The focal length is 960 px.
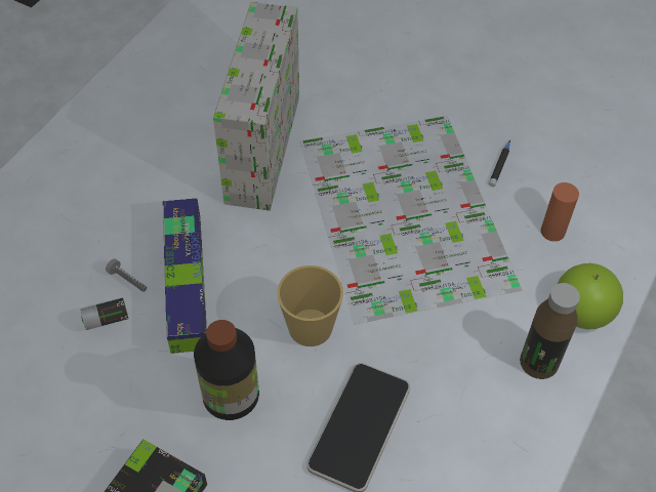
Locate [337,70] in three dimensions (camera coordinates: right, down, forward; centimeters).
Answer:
(1.4, -25.3, 137.7)

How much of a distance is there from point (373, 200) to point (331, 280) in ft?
0.624

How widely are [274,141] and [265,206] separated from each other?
0.089m

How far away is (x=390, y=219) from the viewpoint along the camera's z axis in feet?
3.997

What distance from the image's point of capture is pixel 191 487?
0.977m

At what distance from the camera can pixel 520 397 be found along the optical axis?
1074mm

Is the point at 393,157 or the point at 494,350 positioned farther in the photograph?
the point at 393,157

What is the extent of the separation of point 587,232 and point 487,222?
0.416ft

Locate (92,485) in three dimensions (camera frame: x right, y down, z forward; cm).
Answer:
(-24.8, 25.2, 100.8)

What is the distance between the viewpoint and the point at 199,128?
51.47 inches

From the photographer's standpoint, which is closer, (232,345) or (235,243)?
(232,345)

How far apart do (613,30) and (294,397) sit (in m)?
0.767

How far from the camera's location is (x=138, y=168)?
1.265m

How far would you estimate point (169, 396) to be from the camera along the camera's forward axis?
1070mm

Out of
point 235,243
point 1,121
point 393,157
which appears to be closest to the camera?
point 235,243

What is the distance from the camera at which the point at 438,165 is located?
1.273 meters

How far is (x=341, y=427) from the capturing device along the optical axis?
1041 millimetres
